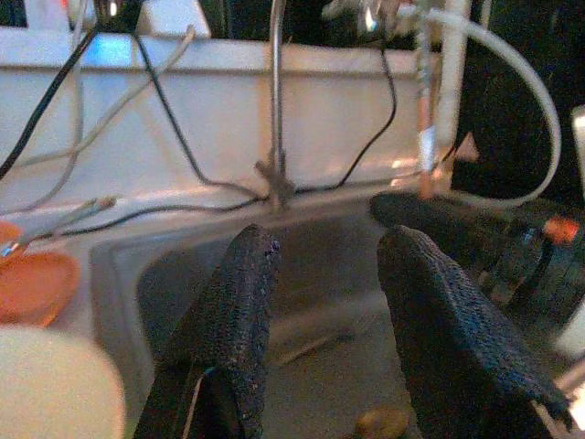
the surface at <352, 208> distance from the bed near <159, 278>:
no bed in this image
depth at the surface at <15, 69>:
40.1 centimetres
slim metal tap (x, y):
<276, 101>
